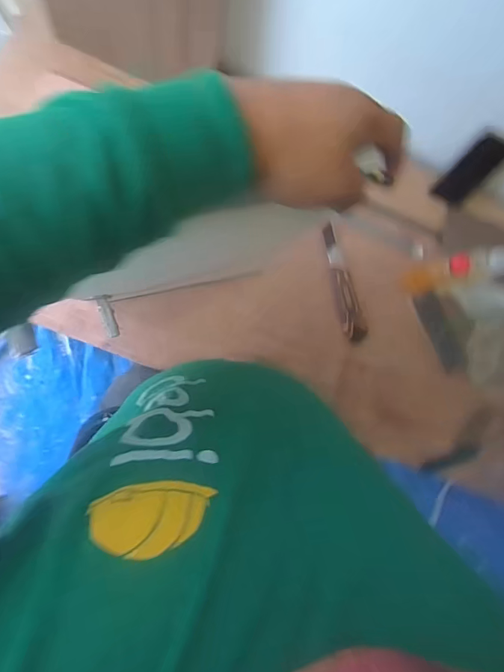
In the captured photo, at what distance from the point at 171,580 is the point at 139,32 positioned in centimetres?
83.2

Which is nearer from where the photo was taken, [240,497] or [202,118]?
[202,118]

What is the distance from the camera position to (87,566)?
17.2 centimetres

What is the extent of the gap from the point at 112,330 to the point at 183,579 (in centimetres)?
56.2

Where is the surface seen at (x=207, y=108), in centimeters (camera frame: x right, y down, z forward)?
(-2.1, -10.7, 18.9)

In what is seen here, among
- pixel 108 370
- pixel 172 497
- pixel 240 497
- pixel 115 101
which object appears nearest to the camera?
pixel 115 101

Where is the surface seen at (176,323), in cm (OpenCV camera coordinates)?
(-14.9, -2.5, 78.9)

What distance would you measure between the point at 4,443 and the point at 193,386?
130.3 cm

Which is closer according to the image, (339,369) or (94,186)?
(94,186)

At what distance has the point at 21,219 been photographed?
0.18 metres

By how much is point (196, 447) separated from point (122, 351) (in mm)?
558

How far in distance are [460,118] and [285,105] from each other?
0.73 meters

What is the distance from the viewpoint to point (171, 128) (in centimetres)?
18.7

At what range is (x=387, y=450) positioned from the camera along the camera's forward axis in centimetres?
80.7

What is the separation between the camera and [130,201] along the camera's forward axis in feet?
0.64

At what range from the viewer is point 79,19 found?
2.335 ft

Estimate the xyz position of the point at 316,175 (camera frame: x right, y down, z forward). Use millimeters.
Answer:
(36, -90, 225)

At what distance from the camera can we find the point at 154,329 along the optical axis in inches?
30.75

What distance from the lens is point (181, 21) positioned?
64.7 centimetres

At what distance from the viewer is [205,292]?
2.598ft

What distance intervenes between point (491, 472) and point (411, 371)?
0.35m

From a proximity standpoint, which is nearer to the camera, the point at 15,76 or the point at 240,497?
the point at 240,497

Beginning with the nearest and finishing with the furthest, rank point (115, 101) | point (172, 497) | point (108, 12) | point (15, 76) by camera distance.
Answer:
point (115, 101), point (172, 497), point (108, 12), point (15, 76)
